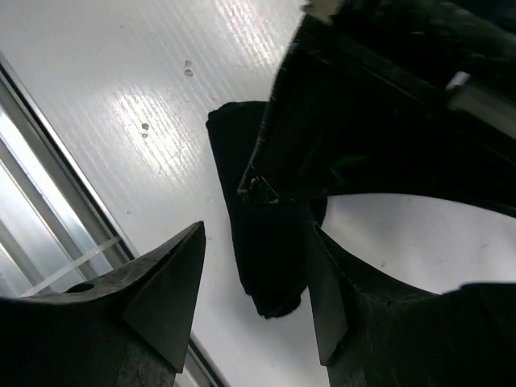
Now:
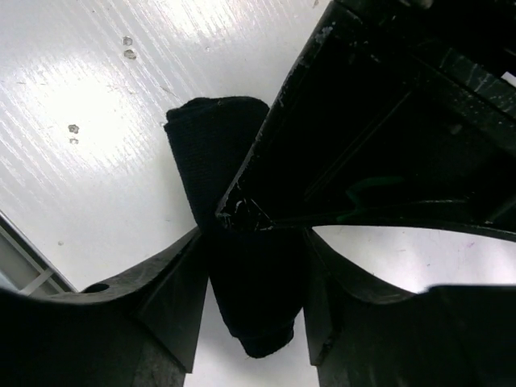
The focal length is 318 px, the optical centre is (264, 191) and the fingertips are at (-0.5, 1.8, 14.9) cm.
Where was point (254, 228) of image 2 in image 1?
[264, 201]
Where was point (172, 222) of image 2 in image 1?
[210, 200]
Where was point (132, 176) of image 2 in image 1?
[183, 163]
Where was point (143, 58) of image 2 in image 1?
[197, 75]
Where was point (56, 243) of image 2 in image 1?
[125, 212]
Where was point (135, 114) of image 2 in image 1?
[189, 116]
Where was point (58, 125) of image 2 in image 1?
[135, 123]
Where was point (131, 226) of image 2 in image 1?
[179, 202]
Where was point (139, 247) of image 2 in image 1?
[184, 220]
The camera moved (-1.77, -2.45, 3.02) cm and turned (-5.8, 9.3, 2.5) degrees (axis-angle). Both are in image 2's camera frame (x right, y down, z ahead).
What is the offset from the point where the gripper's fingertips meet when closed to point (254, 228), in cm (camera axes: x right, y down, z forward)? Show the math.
Match in image 1: (264, 201)
Lens distortion: small
Without the rotation = (264, 201) rotated by (5.8, -9.3, -2.5) degrees = (212, 170)
Parallax in y = 170 - 228 = -58 px
Pixels from centre = 170 - 191 = -21 px
Depth = (focal length · move down - pixels from centre · move ahead) / parallax = (318 · (-2.45) - (-21) · 3.02) / (-58) = (-779.1 - (-63.42)) / (-58) = -715.68 / (-58) = 12.3 cm
Right of the camera = (x - centre x) · depth / focal length = (254 - 264) · 12.3 / 318 = -0.4 cm
Down from the camera = (y - centre y) · depth / focal length = (228 - 191) · 12.3 / 318 = 1.4 cm
Offset = (right, down, depth) - fingertips = (-0.4, 1.4, 12.3) - (-0.5, 1.8, 14.9) = (0.1, -0.4, -2.6) cm
Between the fingers? no
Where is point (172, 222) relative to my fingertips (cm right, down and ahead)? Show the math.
Match in image 1: (210, 200)
Lens distortion: small
Without the rotation = (210, 200) rotated by (5.8, -9.3, -2.5) degrees = (154, 171)
Parallax in y = 171 - 222 = -51 px
Pixels from centre = 171 - 191 = -20 px
Depth = (focal length · move down - pixels from centre · move ahead) / parallax = (318 · (-2.45) - (-20) · 3.02) / (-51) = (-779.1 - (-60.4)) / (-51) = -718.7 / (-51) = 14.1 cm
Right of the camera = (x - centre x) · depth / focal length = (172 - 264) · 14.1 / 318 = -4.1 cm
Down from the camera = (y - centre y) · depth / focal length = (222 - 191) · 14.1 / 318 = 1.4 cm
Offset = (right, down, depth) - fingertips = (-4.1, 1.4, 14.1) - (-0.5, 1.8, 14.9) = (-3.6, -0.4, -0.8) cm
Between the fingers? maybe
